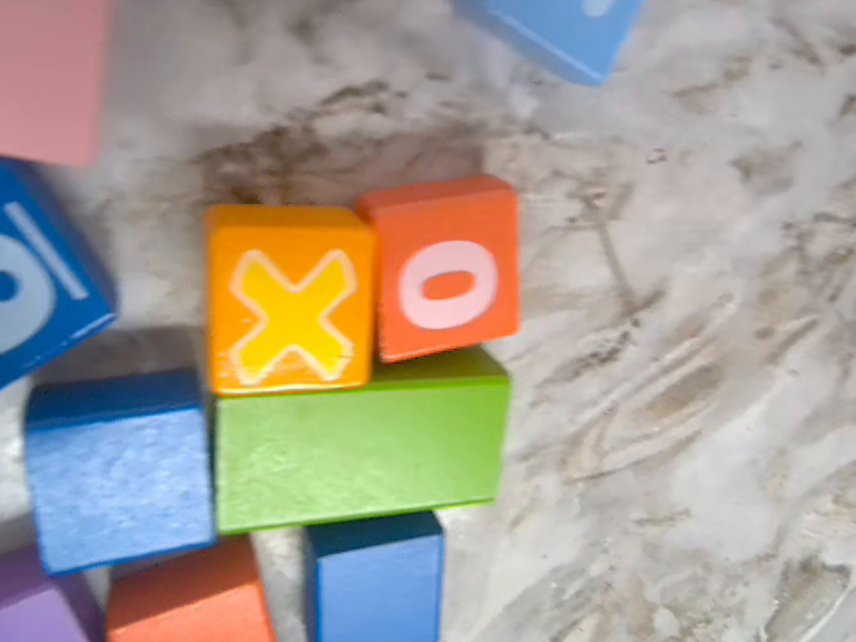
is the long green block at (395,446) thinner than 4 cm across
yes

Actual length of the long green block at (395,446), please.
It comes to about 5.8 cm.

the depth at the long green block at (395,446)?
Somewhere near 15.1 cm.

